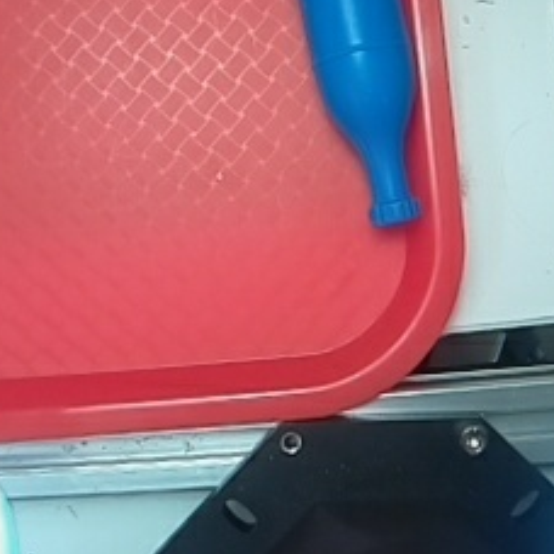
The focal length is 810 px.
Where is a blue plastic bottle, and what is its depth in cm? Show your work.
Pixel: (351, 47)
Edge pixels: (315, 69), (412, 48)
Span in the image = √((412 − 315)² + (69 − 48)²) = 99 px
Real span ≈ 3.3 cm
Distance = focal length × real span ÷ span in the image = 810 × 3.3 ÷ 99 = 27.0 cm
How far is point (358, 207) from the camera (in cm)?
28.5
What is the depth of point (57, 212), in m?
0.287
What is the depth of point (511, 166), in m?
0.290
